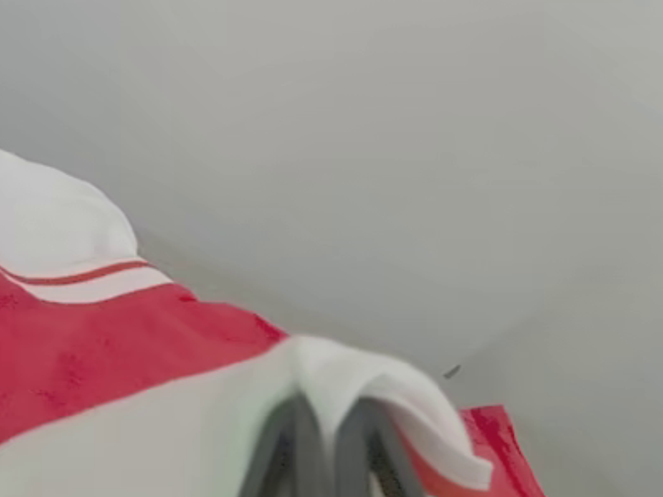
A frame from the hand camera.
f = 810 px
(1) What's the distance to the point at (233, 52) from the camera position? Report lengths in centimetres.
Solution: 52.2
(2) Checking: how far is the point at (354, 75) from my camera right now? Report lengths in centimetres.
Solution: 56.3
(3) Which one is more in the foreground, the point at (395, 40) or the point at (2, 55)?
Solution: point at (2, 55)
(4) The point at (141, 75) further away than the point at (586, 37)?
Solution: No.
